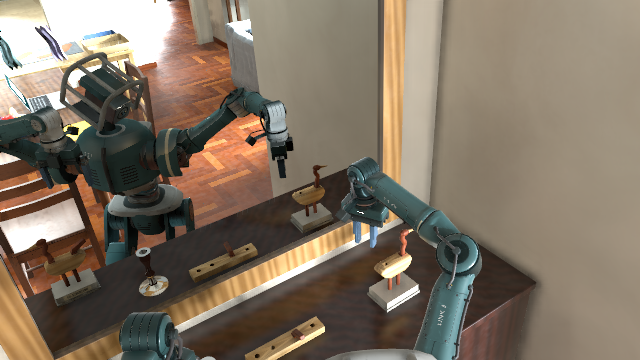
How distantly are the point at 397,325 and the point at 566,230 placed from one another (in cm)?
51.9

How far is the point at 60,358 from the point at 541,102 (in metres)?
1.33

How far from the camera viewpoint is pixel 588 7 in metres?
1.10

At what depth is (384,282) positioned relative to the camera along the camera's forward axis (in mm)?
1486

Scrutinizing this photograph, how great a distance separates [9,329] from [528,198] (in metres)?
1.33

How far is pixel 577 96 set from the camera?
3.903ft

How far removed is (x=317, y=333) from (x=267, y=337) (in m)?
0.14

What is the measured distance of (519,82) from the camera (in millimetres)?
1313

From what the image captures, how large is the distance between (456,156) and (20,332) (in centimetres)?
126.9

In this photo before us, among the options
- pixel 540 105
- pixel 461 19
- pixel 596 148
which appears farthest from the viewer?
pixel 461 19

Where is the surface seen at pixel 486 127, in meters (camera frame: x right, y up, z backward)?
(0.481, 0.152, -1.461)

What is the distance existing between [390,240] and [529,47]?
74.4 centimetres

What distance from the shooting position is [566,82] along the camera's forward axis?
120.1 centimetres

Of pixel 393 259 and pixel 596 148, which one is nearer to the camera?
pixel 596 148

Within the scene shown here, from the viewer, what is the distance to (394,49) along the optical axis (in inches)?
53.69

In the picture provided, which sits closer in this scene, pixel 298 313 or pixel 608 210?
pixel 608 210

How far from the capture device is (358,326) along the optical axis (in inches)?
54.79

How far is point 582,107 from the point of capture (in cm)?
118.9

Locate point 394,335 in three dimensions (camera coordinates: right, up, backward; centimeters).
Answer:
(20.0, -41.8, -135.9)

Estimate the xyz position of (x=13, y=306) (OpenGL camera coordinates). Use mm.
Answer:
(-652, -269, -1076)

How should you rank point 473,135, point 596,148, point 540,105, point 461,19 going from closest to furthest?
point 596,148, point 540,105, point 461,19, point 473,135

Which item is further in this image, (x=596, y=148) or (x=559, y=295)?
(x=559, y=295)

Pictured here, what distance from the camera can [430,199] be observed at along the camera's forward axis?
5.905 ft
